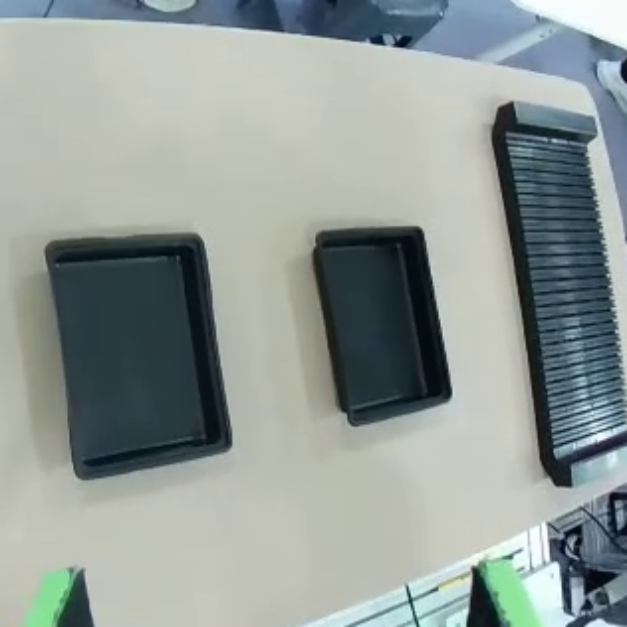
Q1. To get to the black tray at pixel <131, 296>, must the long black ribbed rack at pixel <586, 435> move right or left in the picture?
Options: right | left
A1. left

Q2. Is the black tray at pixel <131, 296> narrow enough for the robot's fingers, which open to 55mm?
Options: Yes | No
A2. No

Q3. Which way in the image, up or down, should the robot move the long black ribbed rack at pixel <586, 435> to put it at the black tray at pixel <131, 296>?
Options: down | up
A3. up

